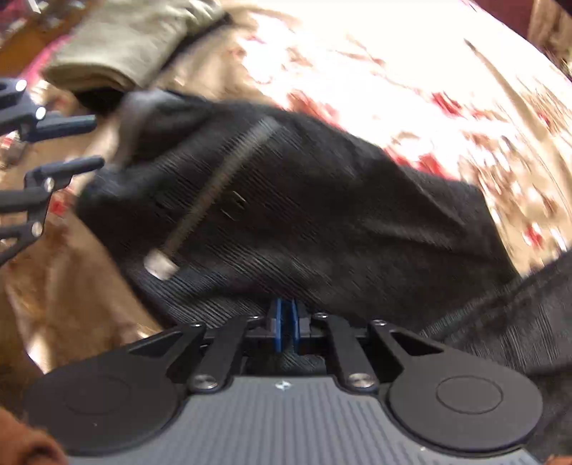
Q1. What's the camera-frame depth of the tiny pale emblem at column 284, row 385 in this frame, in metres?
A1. About 0.055 m.

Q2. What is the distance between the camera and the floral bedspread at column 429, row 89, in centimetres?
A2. About 25.5 cm.

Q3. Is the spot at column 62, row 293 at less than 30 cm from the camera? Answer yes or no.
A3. Yes.

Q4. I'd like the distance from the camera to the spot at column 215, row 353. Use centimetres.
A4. About 7.0 cm.

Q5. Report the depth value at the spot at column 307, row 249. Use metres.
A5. About 0.157 m.

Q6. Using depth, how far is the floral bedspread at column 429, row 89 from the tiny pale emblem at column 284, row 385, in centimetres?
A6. About 34.7 cm.

